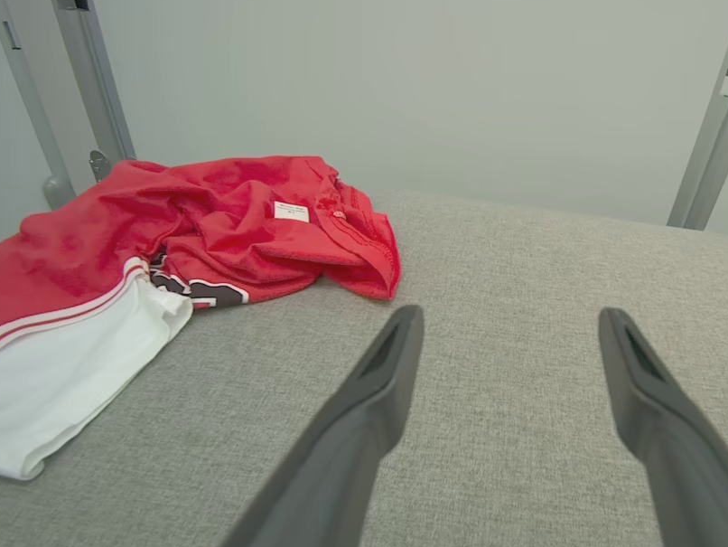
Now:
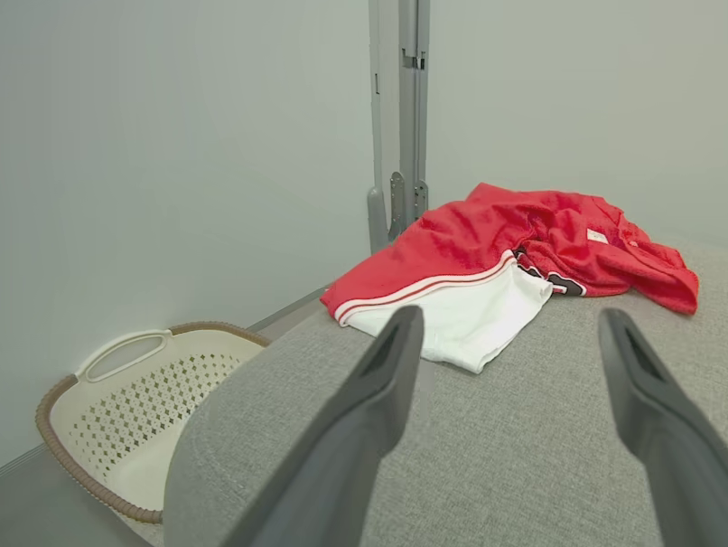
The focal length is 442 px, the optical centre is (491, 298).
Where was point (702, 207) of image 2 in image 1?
[464, 151]
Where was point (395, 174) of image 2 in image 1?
[93, 154]
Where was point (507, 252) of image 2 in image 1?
[131, 262]
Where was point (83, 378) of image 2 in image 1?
out of view
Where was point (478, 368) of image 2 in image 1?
[25, 471]
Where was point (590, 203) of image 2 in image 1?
[301, 166]
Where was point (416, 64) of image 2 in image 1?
[78, 4]
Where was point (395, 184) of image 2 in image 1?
[98, 167]
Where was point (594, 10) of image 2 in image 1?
out of view
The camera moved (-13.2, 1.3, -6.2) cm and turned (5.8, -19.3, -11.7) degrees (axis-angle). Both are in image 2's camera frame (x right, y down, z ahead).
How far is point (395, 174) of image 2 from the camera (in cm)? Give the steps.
Match in image 1: (93, 154)
Lens distortion: too large to triangulate
Depth ≈ 97.8 cm
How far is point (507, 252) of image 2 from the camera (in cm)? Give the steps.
Match in image 1: (131, 262)
Lens distortion: too large to triangulate
Depth ≈ 39.4 cm
